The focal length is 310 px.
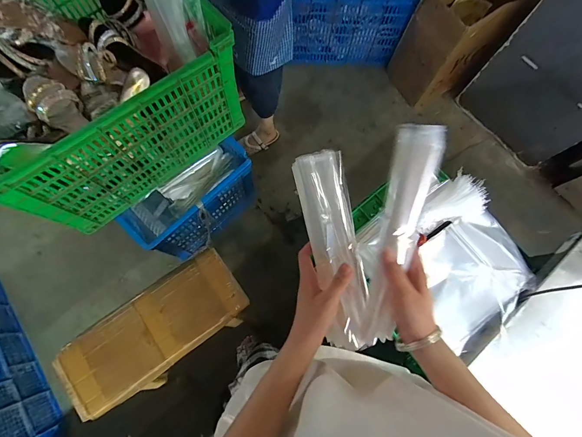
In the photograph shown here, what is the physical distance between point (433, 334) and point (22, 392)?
1.426 m

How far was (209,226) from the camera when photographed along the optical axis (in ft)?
4.026

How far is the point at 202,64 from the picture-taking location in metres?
0.778

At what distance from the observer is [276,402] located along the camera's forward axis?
35.7 cm

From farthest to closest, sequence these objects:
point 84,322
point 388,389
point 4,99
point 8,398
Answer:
1. point 84,322
2. point 8,398
3. point 4,99
4. point 388,389

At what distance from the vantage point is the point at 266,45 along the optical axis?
1.066 m

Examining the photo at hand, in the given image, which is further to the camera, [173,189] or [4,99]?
[173,189]

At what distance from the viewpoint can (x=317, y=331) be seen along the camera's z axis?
38.5cm

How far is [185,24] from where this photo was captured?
0.780 meters

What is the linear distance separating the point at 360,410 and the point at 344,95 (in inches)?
61.87

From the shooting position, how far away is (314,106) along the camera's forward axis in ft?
5.012

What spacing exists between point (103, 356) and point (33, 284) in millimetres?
713

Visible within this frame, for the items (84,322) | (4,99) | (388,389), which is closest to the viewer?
(388,389)

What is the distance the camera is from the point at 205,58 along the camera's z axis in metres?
0.771

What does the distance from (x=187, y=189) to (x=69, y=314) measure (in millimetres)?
743

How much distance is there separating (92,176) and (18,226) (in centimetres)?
90.8

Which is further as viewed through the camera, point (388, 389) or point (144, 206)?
point (144, 206)

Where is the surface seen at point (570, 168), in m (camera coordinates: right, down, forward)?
(1.206, -0.217, 1.339)

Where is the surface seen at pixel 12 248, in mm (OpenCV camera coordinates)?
(-1220, 132, 1360)

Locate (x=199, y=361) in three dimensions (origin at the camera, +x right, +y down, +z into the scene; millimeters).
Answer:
(-370, 577, 1258)

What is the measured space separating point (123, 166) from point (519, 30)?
1.505 meters

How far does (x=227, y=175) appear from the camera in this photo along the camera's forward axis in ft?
3.802

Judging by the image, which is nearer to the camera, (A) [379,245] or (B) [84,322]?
(A) [379,245]
